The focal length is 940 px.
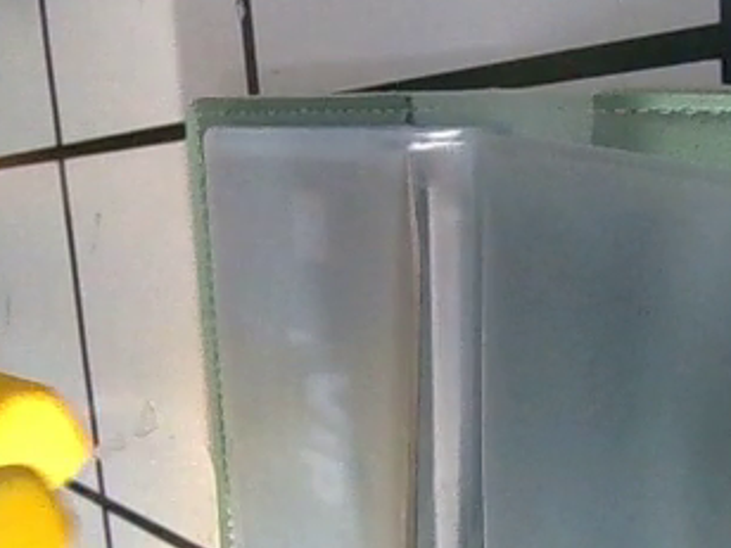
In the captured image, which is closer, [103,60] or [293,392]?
[293,392]

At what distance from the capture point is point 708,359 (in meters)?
0.10

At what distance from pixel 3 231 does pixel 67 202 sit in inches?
2.28

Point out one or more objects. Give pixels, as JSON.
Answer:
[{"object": "clear sleeve leaf", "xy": [580, 425]}]

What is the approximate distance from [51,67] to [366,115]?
0.14 meters

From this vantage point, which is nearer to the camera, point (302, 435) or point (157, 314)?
point (302, 435)

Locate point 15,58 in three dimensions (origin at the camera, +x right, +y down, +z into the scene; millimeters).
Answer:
(-101, -62, 276)

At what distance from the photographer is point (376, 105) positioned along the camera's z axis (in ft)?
0.49

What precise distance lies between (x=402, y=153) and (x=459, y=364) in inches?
1.20

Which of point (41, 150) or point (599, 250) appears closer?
point (599, 250)

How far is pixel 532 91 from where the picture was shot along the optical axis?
0.421 ft

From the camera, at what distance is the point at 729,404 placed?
10.1 cm

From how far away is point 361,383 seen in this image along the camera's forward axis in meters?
0.14

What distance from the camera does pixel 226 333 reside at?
0.17 metres

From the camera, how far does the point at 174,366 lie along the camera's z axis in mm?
224

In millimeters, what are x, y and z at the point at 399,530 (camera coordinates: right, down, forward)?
(5, 39, 142)

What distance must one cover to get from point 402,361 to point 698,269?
4.9 cm

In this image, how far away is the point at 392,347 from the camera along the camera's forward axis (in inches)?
5.41
